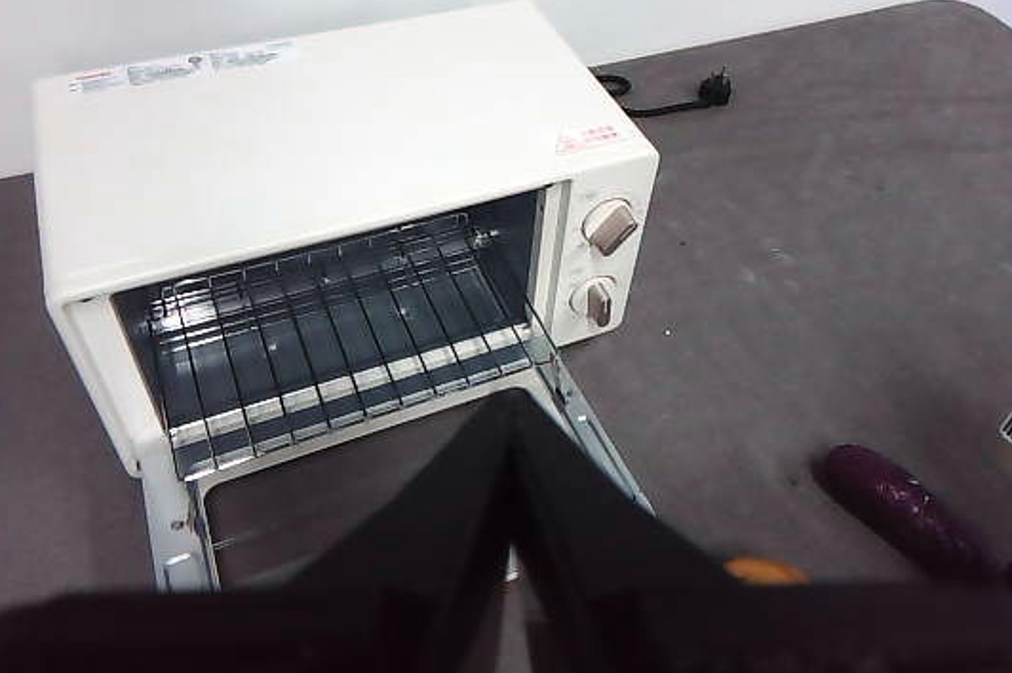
Query: Depth comparison between the oven and the eggplant: which is farther?
A. the eggplant
B. the oven
Result: A. the eggplant
Query: The eggplant: how wide?
A. 2 centimeters
B. 4 centimeters
Result: B. 4 centimeters
